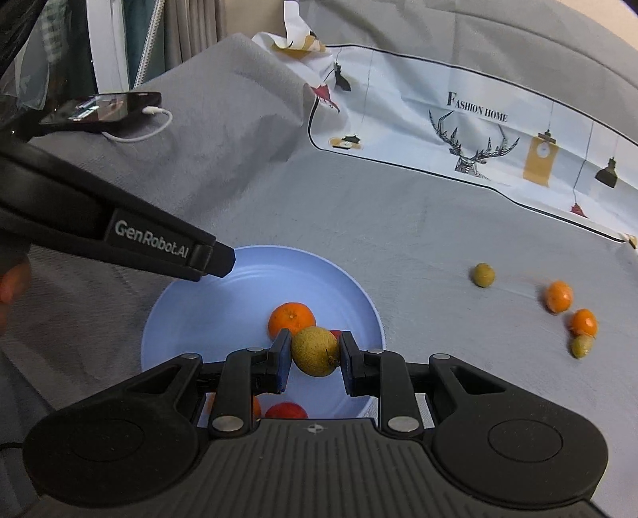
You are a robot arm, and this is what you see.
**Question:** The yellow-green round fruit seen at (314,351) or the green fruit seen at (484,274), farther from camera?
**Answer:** The green fruit.

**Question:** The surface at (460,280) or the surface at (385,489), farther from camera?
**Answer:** The surface at (460,280).

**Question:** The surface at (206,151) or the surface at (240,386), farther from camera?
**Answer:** The surface at (206,151).

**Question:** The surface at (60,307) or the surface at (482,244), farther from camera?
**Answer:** The surface at (482,244).

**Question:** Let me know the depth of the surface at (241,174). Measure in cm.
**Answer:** 35.9 cm.

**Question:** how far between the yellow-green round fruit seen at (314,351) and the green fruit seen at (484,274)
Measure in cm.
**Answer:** 26.2 cm.

